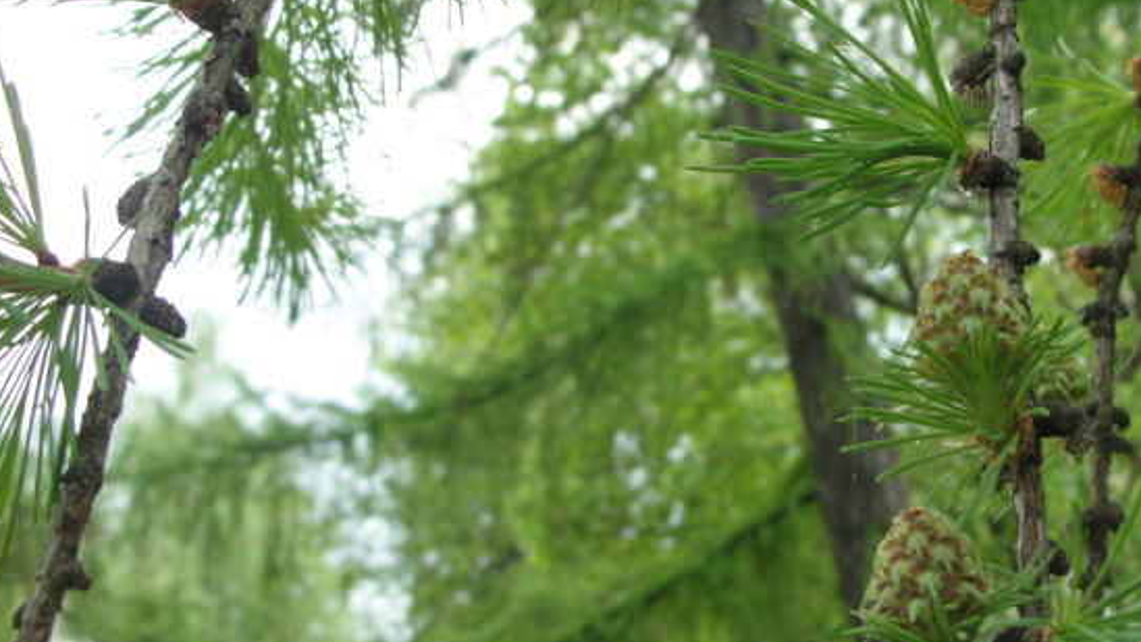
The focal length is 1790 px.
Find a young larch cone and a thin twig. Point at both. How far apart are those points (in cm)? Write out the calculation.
Young larch cone: pixel (923, 572), depth ≈ 23.5 cm
Thin twig: pixel (1139, 190), depth ≈ 31.2 cm
Gap in the image plane ≈ 7.2 cm
Depth gap = 31.2 − 23.5 = 7.7 cm
Straight-line distance = √(gap in the image plane² + depth gap²) = √(7.2² + 7.7²) = 10.5 cm
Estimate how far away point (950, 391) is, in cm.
25.0
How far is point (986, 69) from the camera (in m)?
0.266
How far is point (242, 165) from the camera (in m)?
0.360
